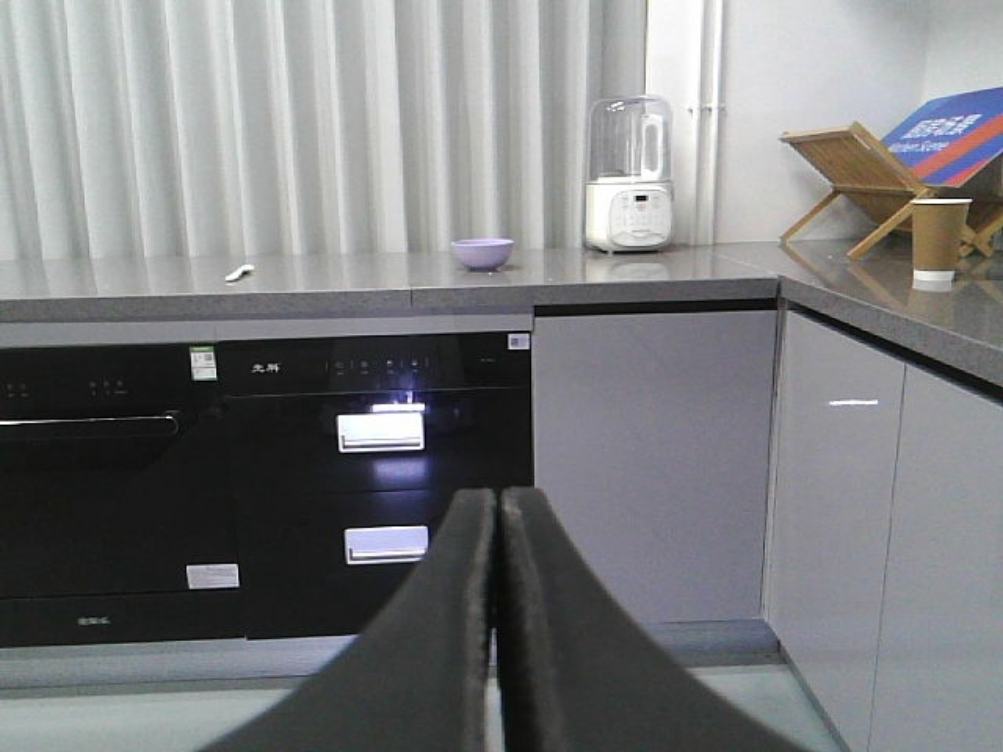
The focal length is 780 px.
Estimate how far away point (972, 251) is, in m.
1.590
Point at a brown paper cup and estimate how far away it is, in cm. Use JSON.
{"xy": [941, 238], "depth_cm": 126.2}
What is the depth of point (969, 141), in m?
1.611
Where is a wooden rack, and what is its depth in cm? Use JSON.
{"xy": [854, 176], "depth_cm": 176.7}
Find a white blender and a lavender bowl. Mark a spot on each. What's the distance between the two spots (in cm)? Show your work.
White blender: pixel (629, 152), depth ≈ 186.3 cm
Lavender bowl: pixel (481, 253), depth ≈ 157.7 cm
Difference across the image ≈ 44.0 cm
Depth difference = 186.3 − 157.7 = 28.6 cm
Total distance = √(difference across the image² + depth difference²) = √(44.0² + 28.6²) = 52.5 cm
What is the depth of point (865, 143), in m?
1.549
